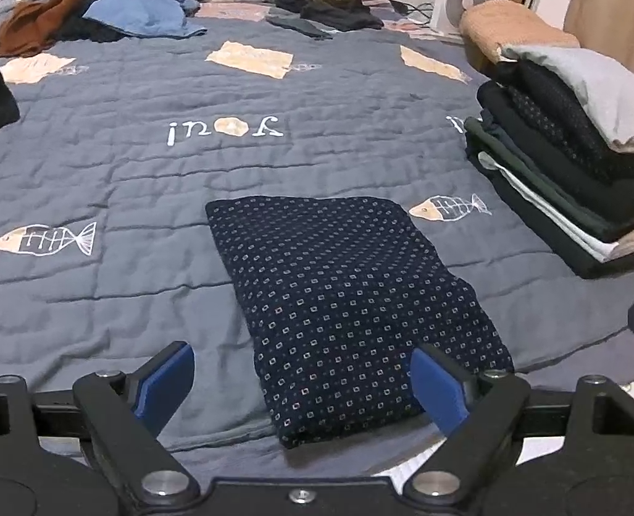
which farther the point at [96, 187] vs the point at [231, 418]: point at [96, 187]
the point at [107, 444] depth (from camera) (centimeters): 7
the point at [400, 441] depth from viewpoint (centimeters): 40
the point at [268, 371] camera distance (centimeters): 37
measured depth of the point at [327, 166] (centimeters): 71
